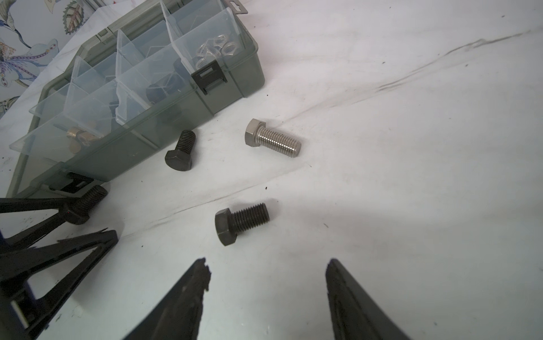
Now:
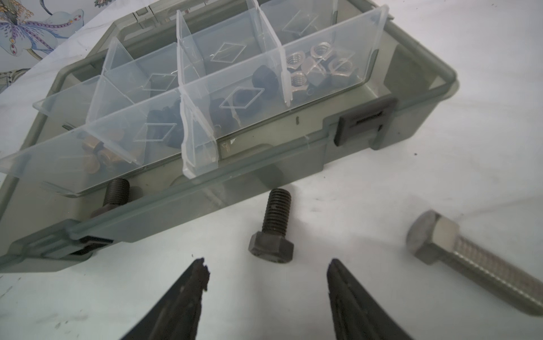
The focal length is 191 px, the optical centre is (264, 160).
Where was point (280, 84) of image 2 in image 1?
[182, 67]
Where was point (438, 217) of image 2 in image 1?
[252, 120]
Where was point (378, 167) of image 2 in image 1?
[247, 107]
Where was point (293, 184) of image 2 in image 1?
[199, 128]
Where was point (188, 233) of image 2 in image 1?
[139, 170]
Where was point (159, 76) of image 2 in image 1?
[111, 77]
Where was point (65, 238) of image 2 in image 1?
[60, 173]
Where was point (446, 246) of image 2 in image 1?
[252, 132]
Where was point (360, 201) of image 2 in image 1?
[234, 128]
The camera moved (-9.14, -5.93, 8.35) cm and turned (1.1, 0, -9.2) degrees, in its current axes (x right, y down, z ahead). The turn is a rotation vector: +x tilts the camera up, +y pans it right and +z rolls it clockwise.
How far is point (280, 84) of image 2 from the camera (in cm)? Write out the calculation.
In image 1: (182, 67)
Lens distortion: small, but non-square pixels can throw off triangulation
Depth: about 14.5 cm
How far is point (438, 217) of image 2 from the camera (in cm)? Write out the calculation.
In image 1: (252, 120)
Lens distortion: small
Without the rotation = (252, 120) rotated by (-1.1, 0, 9.2) degrees = (258, 122)
Parallax in x = 258 - 438 = -180 px
Pixels from centre = 258 - 264 = -6 px
Depth = (focal length * move right - pixels from centre * move ahead) / parallax = (191 * (-9.14) - (-6) * 8.35) / (-180) = (-1745.74 - (-50.1)) / (-180) = -1695.64 / (-180) = 9.4 cm
